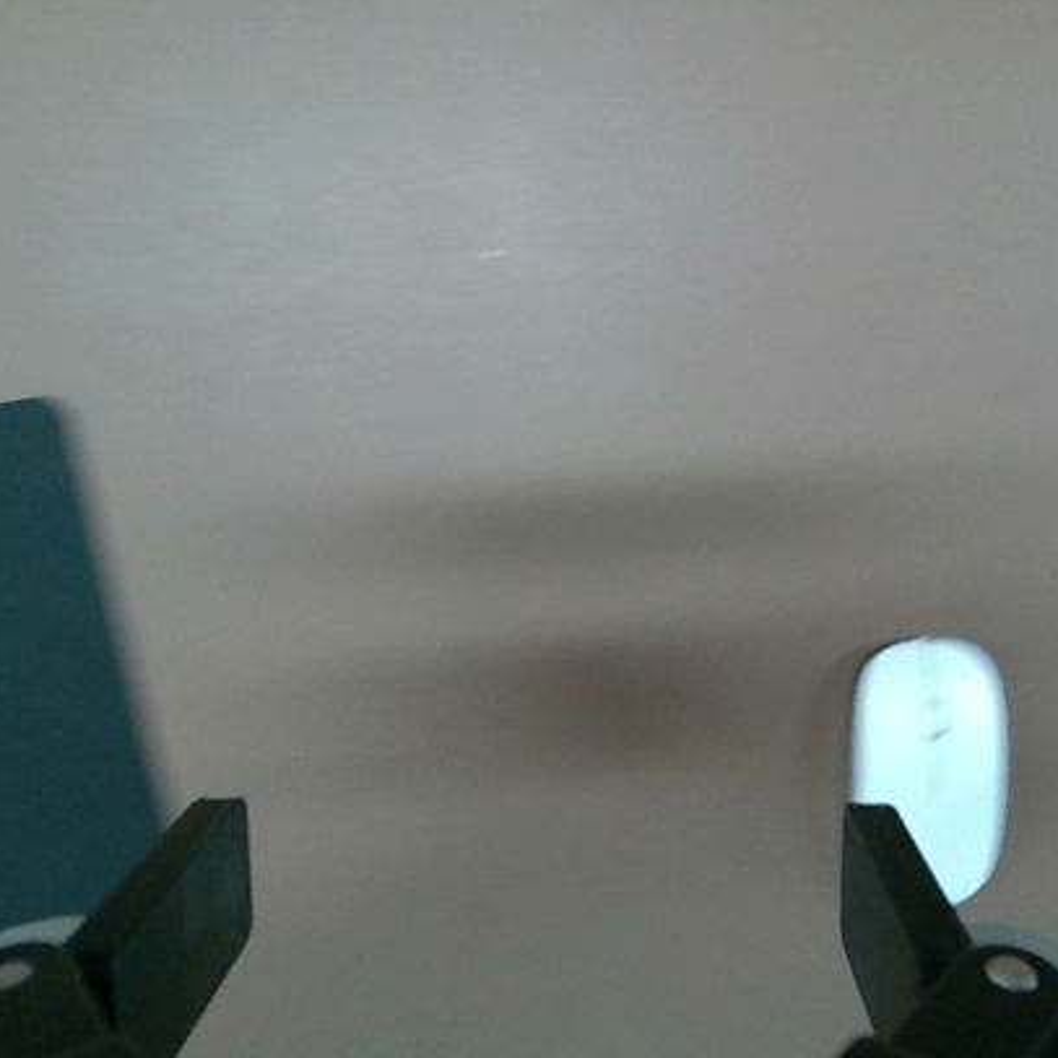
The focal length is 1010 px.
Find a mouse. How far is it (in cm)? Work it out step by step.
Location: (929, 705)
Opposite edges: (852, 766), (1008, 773)
Size in the image = √((1008 − 852)² + (773 − 766)²) = 156 px
Real size ≈ 6.3 cm
Depth = focal length × real size ÷ size in the image = 1010 × 6.3 ÷ 156 = 40.8 cm
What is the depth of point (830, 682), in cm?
40.8
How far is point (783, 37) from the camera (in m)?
0.371
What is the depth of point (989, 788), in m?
0.401
